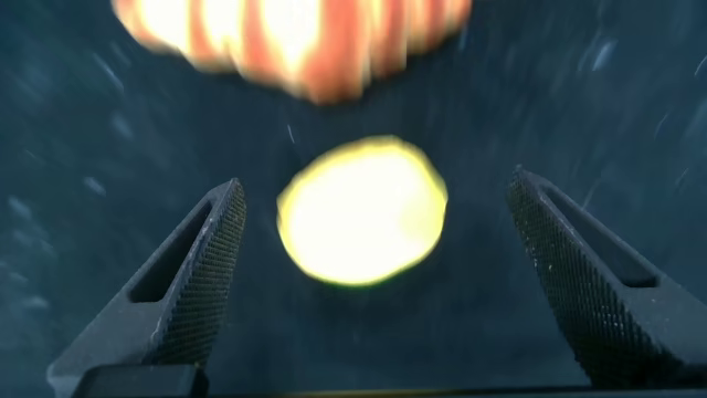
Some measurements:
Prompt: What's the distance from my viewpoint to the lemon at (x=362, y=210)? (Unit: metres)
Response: roughly 0.148m

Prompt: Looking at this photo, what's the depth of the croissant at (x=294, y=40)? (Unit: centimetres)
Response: roughly 14.0cm

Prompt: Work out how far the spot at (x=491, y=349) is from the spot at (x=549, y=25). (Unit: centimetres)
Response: roughly 19.9cm

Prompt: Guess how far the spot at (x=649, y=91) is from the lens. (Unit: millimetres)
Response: roughly 202mm

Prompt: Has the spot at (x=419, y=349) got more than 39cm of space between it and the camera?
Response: no

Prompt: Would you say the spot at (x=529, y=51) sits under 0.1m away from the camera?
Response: no

